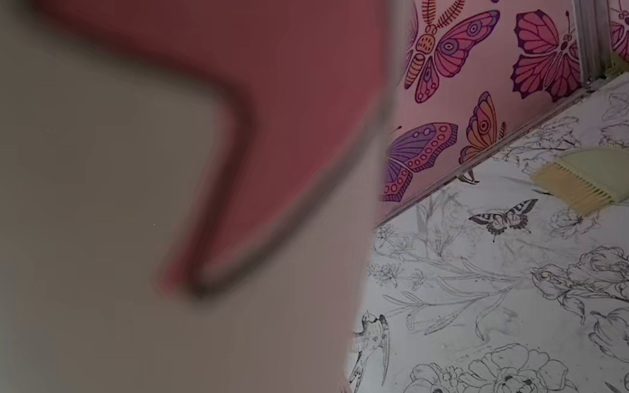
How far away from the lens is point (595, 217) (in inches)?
23.12

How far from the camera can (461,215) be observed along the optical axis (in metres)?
0.70

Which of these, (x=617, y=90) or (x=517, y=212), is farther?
(x=617, y=90)

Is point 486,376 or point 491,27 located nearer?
point 486,376

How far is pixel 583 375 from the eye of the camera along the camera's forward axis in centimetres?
44.7

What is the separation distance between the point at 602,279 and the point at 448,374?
20.3 cm

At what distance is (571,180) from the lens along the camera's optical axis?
0.65 m

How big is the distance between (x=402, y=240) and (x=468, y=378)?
264 millimetres

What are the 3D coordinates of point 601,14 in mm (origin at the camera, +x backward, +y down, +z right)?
(-790, -272, 465)

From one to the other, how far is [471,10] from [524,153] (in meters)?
0.24

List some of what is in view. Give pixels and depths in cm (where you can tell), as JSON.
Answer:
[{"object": "bag", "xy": [3, 333]}, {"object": "small brush", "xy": [590, 180], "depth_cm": 63.1}]

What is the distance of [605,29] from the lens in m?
0.80

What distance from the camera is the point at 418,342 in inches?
21.90

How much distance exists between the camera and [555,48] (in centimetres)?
82.4

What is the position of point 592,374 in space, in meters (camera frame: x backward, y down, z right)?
(-0.444, 0.173, 0.281)

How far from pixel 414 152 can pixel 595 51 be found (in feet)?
1.10

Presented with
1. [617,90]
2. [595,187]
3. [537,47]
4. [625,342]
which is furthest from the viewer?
[537,47]

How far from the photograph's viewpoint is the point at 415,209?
76.0 cm
